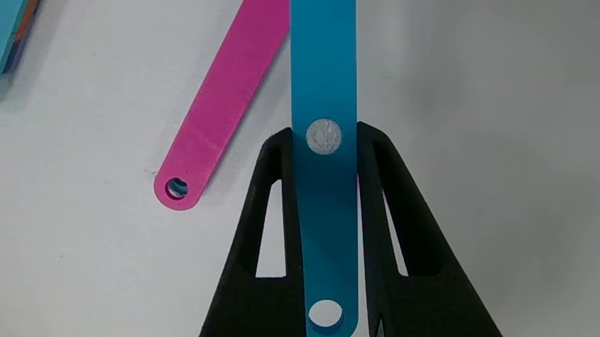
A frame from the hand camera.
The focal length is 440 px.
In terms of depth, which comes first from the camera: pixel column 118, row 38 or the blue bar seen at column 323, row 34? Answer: the blue bar seen at column 323, row 34
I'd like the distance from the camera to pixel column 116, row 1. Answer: 17.1 cm
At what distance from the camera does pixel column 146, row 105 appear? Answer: 18.1 cm
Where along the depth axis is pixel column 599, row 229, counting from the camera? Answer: 19.2 cm
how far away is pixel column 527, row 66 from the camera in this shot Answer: 17.5 cm
